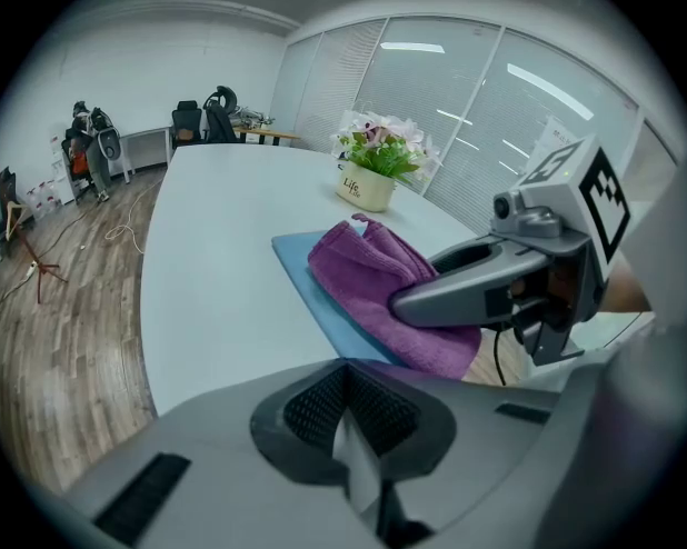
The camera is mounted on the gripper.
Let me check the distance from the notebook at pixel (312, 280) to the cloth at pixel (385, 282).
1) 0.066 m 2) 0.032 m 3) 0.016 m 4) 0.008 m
1
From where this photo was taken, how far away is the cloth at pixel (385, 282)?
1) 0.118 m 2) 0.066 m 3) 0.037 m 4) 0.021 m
1
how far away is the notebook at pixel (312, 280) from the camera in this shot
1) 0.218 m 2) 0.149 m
2
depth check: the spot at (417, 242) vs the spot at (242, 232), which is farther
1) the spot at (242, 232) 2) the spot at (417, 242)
2
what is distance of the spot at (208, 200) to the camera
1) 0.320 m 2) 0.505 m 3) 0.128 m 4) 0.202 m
4
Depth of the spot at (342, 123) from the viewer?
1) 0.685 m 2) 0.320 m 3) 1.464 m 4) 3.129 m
3
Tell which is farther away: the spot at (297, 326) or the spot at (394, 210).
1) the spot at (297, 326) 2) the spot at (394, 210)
2
